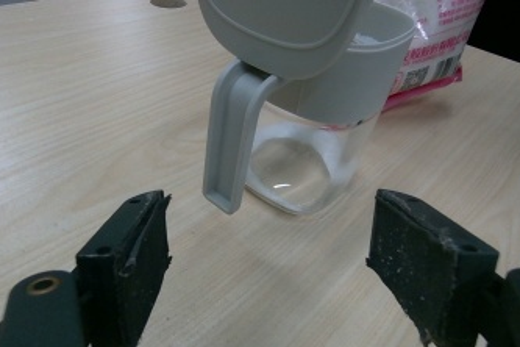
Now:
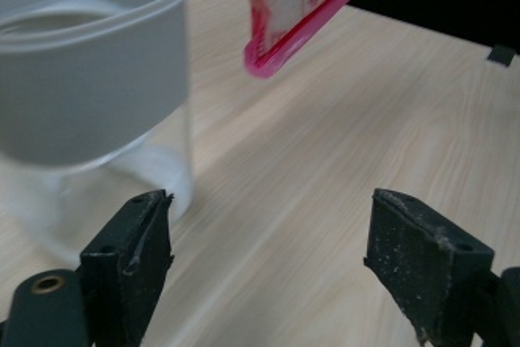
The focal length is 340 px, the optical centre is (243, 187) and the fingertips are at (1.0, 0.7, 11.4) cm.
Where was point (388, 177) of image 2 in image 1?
[492, 189]
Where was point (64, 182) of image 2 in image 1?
[263, 144]
